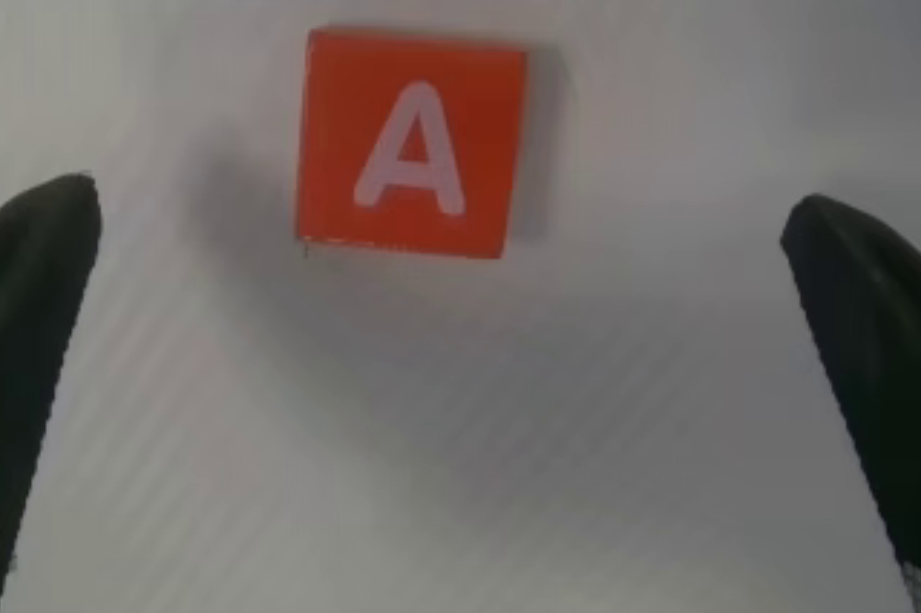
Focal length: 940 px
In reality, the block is 3.0 cm wide.
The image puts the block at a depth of 12.8 cm.
